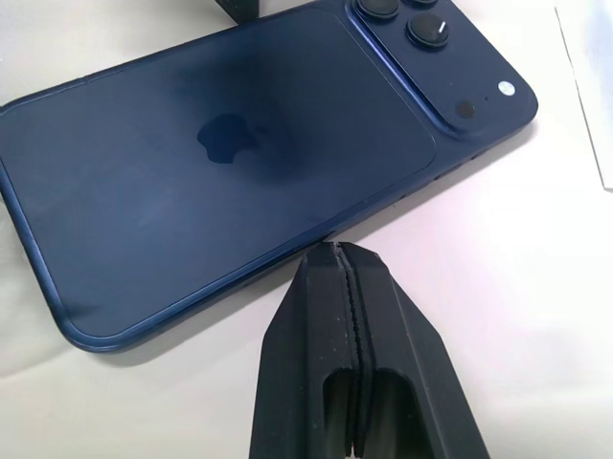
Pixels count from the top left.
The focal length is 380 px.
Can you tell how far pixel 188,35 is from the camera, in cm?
Around 13 centimetres.
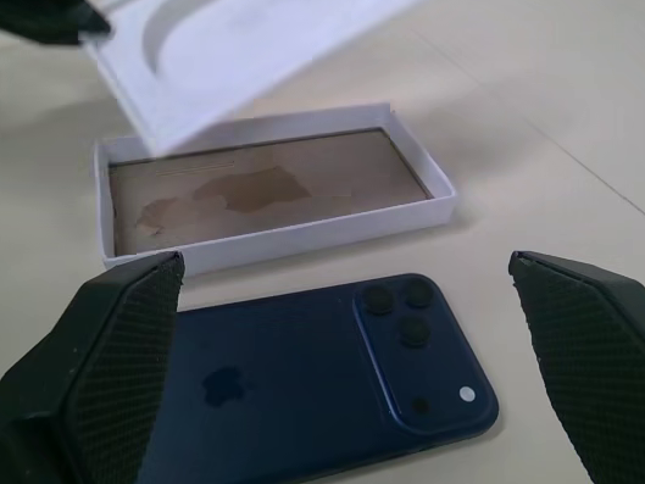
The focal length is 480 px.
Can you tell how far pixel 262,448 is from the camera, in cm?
Around 16 centimetres.
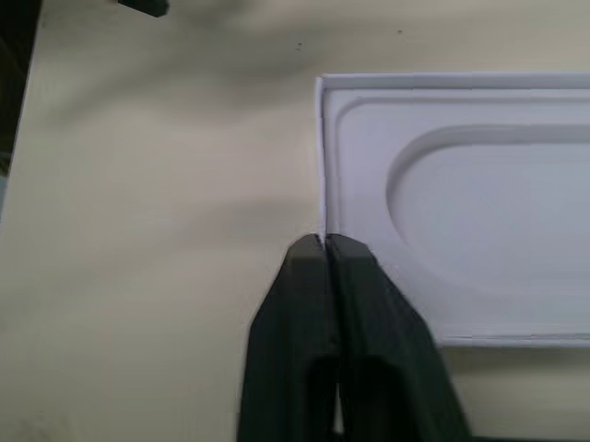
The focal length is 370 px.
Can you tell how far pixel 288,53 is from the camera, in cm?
Around 15 centimetres.
